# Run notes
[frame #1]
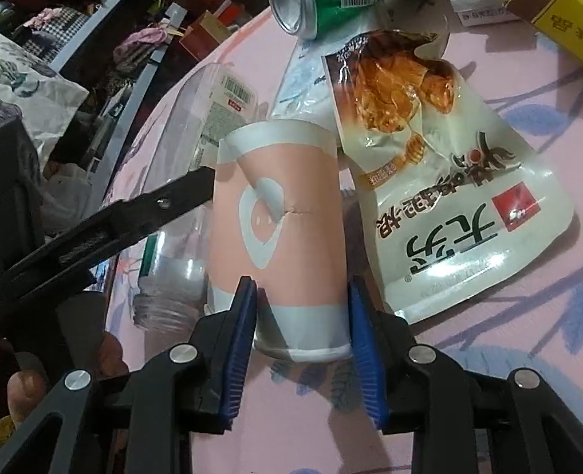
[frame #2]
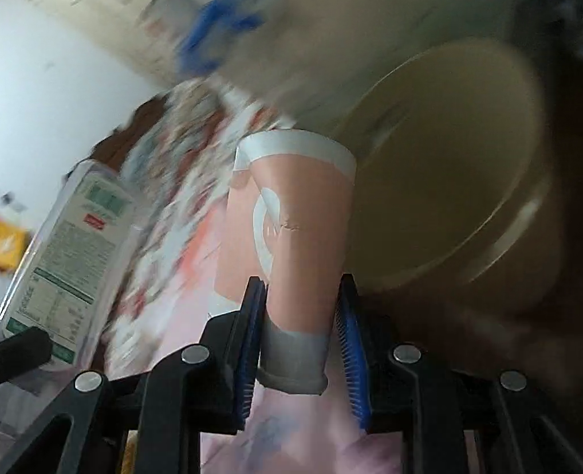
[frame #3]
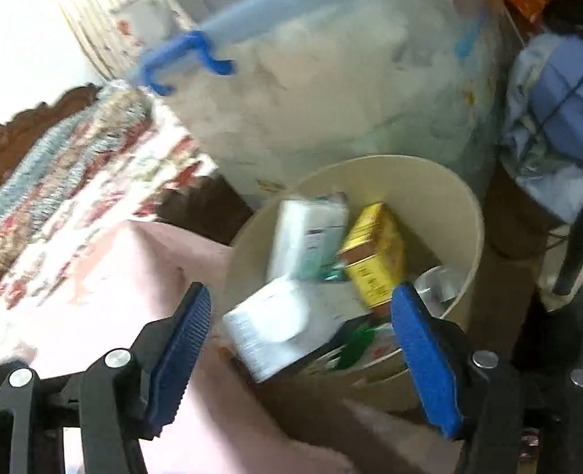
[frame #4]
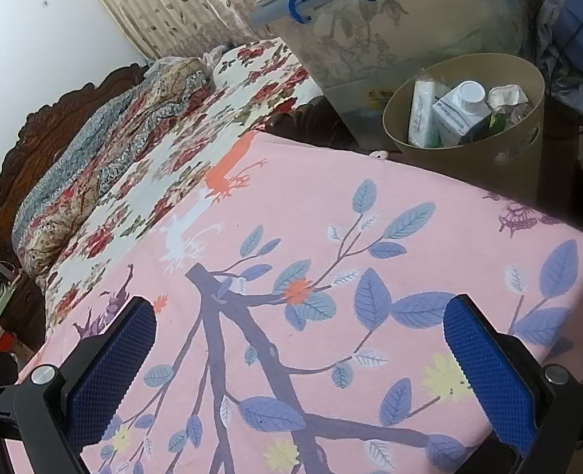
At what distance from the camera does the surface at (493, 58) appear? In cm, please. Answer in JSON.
{"answer_cm": 37.9}
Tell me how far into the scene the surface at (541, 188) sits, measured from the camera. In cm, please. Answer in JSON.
{"answer_cm": 45.7}
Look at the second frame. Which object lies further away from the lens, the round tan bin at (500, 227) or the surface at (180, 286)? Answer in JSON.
{"answer": "surface at (180, 286)"}
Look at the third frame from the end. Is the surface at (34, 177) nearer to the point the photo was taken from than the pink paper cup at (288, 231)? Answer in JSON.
{"answer": false}
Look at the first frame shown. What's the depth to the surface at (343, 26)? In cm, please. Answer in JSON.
{"answer_cm": 17.8}
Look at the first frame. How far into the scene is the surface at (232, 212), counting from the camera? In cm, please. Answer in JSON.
{"answer_cm": 12.6}
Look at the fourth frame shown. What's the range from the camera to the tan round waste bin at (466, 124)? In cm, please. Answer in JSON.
{"answer_cm": 29.1}
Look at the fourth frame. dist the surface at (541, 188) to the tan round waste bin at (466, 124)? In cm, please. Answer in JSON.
{"answer_cm": 28.8}
